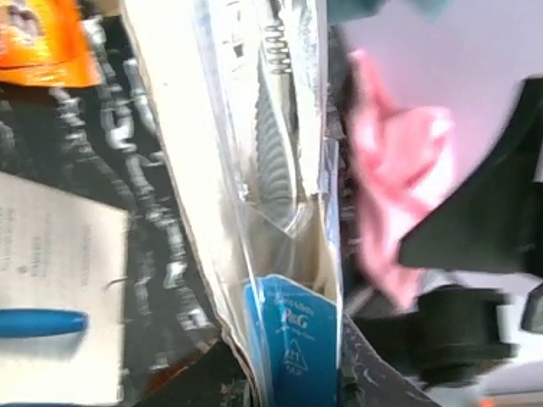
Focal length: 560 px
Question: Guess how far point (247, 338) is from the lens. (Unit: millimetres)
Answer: 91

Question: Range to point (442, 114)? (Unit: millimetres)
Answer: 706

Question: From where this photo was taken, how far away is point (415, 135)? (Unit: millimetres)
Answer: 676

